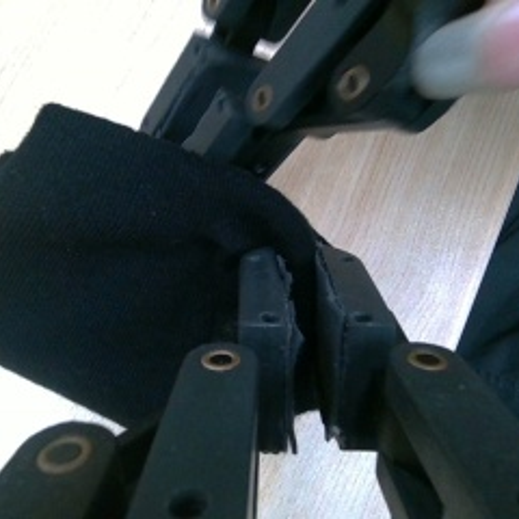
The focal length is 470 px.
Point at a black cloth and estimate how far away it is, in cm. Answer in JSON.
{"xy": [87, 284], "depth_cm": 8.3}
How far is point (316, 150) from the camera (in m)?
0.16
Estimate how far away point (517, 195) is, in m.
0.24
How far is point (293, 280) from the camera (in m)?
0.10
